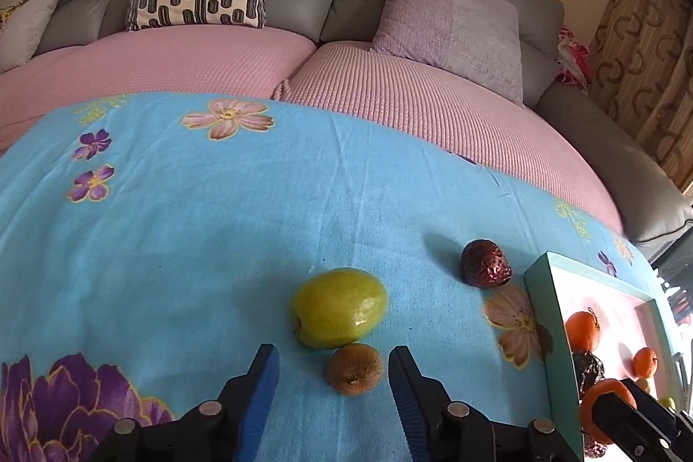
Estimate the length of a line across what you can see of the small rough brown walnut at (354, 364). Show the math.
Actual size: about 2.4 cm
Edge pixels: (354, 343), (354, 396)
Size in pixels = 396 - 343 = 53 px
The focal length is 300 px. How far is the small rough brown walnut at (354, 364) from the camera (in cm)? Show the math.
Distance from the camera = focal length * actual size / size in pixels = 300 * 2.4 / 53 = 13.6 cm
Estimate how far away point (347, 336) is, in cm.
13.7
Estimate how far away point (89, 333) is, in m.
0.12
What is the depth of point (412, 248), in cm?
20.2
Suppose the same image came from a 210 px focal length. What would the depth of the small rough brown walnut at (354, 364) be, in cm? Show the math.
Distance from the camera = focal length * actual size / size in pixels = 210 * 2.4 / 53 = 9.5 cm
